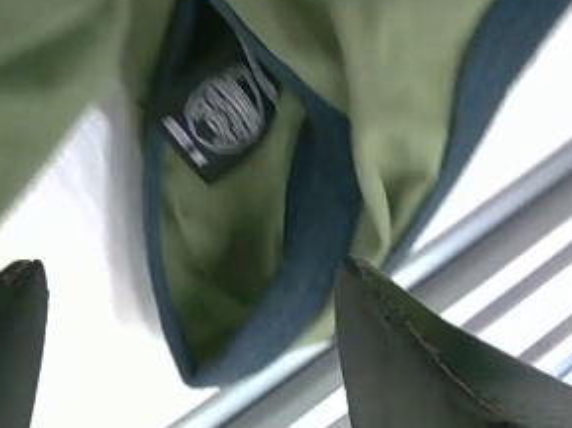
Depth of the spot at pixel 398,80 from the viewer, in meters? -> Approximately 0.184m.
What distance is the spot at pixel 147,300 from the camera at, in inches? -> The camera is 9.7in from the spot at pixel 147,300.
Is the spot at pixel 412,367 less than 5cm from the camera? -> Nope
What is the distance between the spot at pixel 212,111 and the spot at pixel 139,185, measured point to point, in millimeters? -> That's roughly 35mm.
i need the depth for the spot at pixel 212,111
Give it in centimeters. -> It's 22.2cm away.
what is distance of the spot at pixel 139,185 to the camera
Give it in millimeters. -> The camera is 236mm from the spot at pixel 139,185.
